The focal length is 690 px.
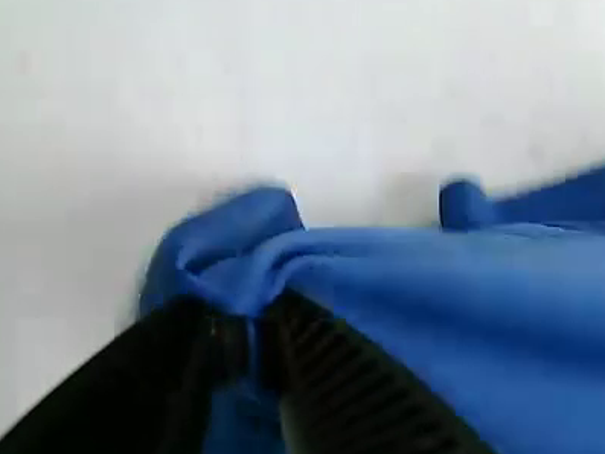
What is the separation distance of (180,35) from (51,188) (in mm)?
104

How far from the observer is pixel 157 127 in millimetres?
348

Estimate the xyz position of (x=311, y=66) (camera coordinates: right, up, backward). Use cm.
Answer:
(0.5, 7.9, -33.6)

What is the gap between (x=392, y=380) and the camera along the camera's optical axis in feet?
0.347

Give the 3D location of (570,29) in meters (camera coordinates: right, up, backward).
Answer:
(0.122, 0.090, -0.314)

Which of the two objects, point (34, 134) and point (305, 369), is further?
point (34, 134)

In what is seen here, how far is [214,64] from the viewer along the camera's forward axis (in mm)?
347

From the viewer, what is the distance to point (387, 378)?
10.6 cm

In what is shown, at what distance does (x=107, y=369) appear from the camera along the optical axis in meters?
0.105

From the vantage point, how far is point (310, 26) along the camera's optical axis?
340 millimetres

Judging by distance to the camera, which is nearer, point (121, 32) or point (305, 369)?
point (305, 369)

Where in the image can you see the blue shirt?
(514, 319)

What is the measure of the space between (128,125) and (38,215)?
0.066 meters

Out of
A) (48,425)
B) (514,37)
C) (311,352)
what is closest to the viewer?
(48,425)

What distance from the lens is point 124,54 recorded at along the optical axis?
1.179 ft

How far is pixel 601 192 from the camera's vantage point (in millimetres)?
292

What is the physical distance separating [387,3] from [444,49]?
0.121 feet

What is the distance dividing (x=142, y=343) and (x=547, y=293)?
0.164 meters
